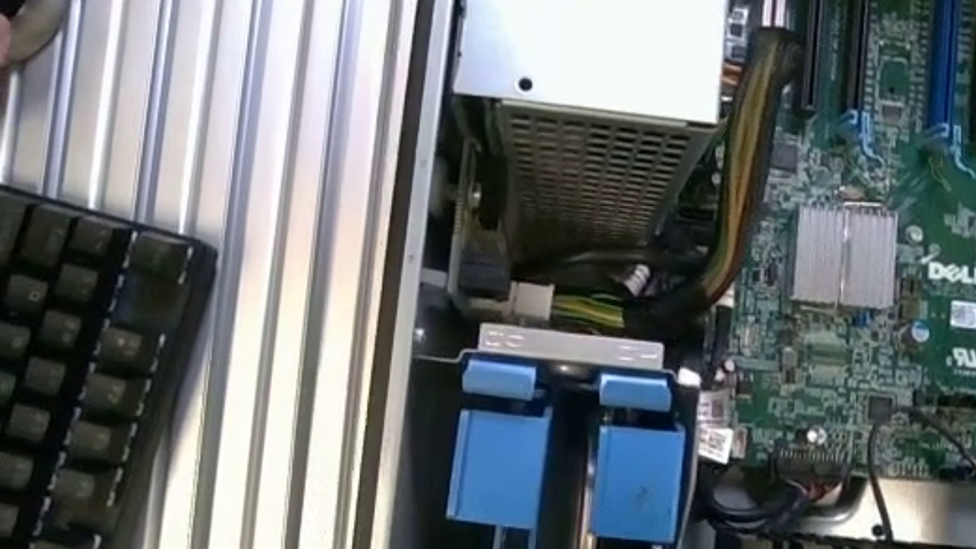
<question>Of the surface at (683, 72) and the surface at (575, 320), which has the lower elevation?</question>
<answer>the surface at (575, 320)</answer>
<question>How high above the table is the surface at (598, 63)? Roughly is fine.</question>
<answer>17 centimetres</answer>
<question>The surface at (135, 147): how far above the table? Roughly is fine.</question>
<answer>0 centimetres</answer>
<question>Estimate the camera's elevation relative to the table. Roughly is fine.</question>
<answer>33 centimetres</answer>
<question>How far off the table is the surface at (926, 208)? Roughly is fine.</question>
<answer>2 centimetres</answer>
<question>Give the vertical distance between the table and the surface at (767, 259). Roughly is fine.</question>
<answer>2 centimetres</answer>
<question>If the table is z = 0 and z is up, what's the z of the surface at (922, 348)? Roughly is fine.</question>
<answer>2 centimetres</answer>
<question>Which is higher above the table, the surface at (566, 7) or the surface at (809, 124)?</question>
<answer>the surface at (566, 7)</answer>
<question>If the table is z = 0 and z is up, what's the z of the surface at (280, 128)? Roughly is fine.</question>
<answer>0 centimetres</answer>
